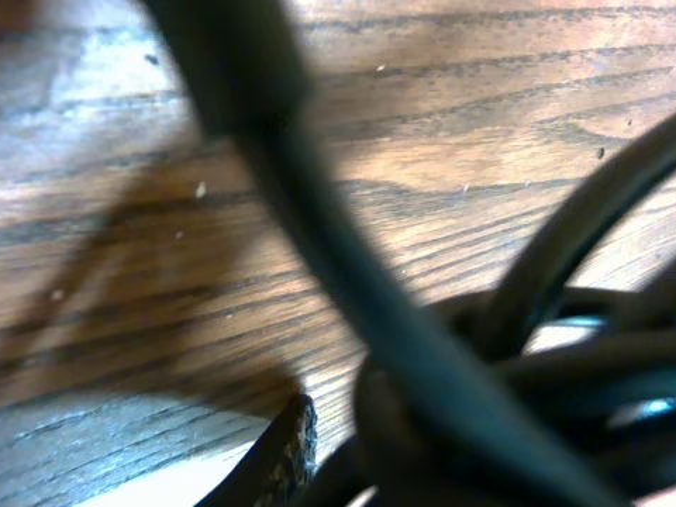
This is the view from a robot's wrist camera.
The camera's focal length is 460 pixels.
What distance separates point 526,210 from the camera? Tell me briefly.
Point 526,210 appears at a camera distance of 112 mm.
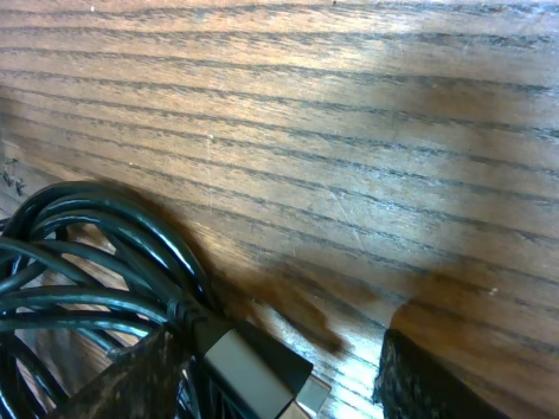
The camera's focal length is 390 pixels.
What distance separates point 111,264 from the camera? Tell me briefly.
Point 111,264 appears at a camera distance of 118 mm.
